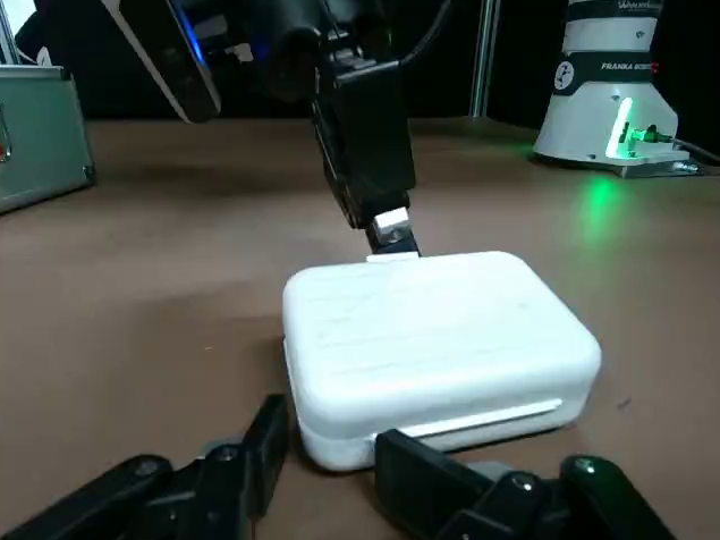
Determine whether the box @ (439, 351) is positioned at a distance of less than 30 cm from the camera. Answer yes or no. Yes
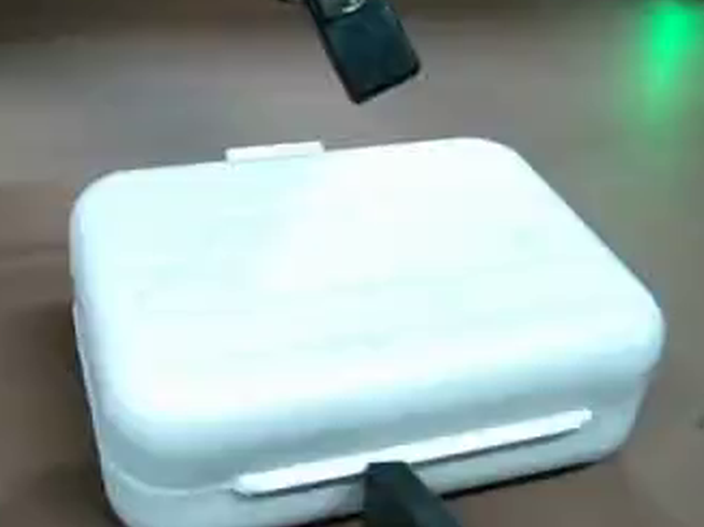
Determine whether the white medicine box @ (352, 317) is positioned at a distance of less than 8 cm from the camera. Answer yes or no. No
